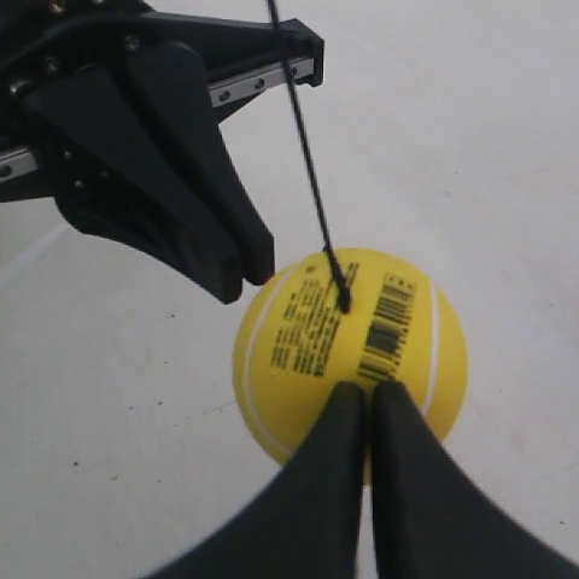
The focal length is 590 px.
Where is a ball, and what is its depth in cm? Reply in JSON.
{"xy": [299, 346], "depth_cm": 11.9}
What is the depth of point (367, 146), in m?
0.439
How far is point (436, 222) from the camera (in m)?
0.365
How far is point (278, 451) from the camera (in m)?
0.121
